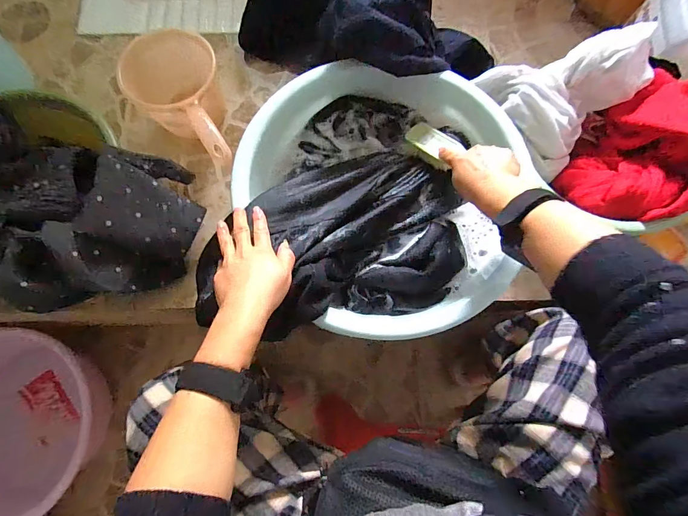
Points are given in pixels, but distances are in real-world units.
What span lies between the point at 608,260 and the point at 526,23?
2.393 feet

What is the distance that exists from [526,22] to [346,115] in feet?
1.644

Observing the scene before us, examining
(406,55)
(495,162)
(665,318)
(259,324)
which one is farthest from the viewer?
(406,55)

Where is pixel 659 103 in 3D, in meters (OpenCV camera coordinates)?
(0.475, -0.232, 0.525)

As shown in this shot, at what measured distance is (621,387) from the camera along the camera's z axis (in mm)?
191

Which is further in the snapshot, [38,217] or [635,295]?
[38,217]

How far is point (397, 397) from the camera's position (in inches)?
32.81

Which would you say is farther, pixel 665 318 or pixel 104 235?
pixel 104 235

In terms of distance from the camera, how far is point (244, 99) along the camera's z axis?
0.687 meters

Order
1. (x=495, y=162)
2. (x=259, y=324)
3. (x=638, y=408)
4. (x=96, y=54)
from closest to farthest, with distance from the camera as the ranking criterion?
(x=638, y=408) → (x=259, y=324) → (x=495, y=162) → (x=96, y=54)

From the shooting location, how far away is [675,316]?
7.81 inches

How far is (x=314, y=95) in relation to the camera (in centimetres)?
52.5

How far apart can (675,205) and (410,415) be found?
24.92 inches

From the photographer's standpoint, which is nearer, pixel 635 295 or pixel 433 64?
pixel 635 295

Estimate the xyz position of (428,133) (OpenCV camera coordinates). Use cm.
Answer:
(12.9, -19.1, 53.5)

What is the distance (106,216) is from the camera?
0.500 metres

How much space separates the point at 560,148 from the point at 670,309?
0.433 metres

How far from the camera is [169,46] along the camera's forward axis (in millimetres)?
589

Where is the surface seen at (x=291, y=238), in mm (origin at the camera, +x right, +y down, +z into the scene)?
(-66, -24, 433)

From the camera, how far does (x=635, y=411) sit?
18.0cm

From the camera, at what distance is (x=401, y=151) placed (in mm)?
544

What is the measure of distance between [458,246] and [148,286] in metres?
0.485

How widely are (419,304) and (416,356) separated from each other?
0.421 m
